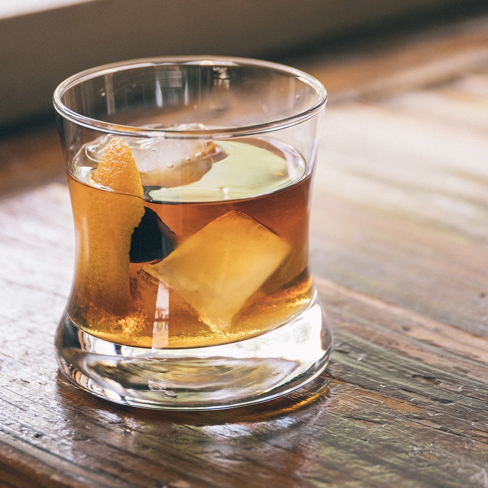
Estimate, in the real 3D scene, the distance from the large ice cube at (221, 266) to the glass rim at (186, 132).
around 49 mm
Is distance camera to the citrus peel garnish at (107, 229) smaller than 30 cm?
no
